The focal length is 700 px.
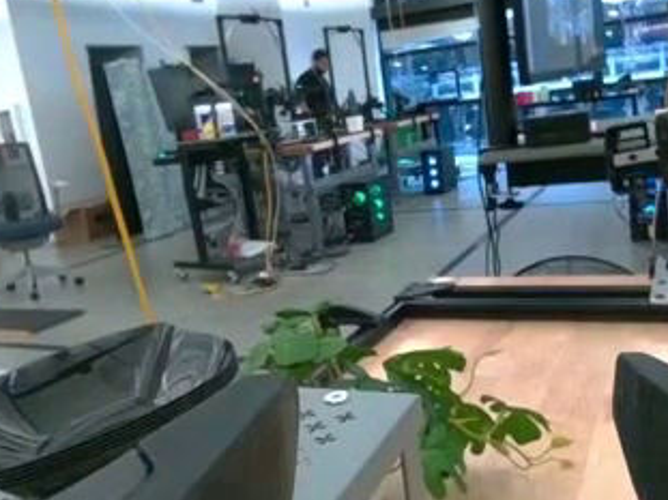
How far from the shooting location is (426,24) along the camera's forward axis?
206.79 inches

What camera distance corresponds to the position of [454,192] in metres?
5.536

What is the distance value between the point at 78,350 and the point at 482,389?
1.394ft

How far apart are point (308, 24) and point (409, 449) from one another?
5.379 metres

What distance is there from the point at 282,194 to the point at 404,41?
152.8cm

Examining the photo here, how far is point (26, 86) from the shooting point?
534.7 centimetres

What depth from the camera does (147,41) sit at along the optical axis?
531.0cm

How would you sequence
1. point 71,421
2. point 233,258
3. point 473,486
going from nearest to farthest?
point 71,421
point 473,486
point 233,258

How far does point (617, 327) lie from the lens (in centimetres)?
71.6

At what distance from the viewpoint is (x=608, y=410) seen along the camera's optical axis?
0.540 metres

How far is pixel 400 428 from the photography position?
0.818 feet

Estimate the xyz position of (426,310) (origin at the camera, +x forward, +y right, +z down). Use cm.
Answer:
(84.2, 11.4, 7.3)

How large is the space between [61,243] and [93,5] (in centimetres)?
184.5

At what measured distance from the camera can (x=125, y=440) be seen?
209 millimetres

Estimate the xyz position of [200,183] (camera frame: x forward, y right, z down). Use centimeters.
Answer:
(496.9, -92.2, -46.6)

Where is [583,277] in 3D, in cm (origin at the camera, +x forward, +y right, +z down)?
(88.3, 32.5, 3.6)

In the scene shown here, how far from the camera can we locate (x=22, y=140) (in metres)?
5.439

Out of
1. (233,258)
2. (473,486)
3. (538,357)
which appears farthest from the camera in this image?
(233,258)

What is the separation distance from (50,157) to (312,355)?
555.0 cm

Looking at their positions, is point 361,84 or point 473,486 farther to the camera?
point 361,84

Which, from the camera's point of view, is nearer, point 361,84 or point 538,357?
point 538,357

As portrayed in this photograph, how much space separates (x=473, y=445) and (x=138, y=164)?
5.142 metres

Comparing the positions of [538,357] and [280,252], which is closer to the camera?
[538,357]
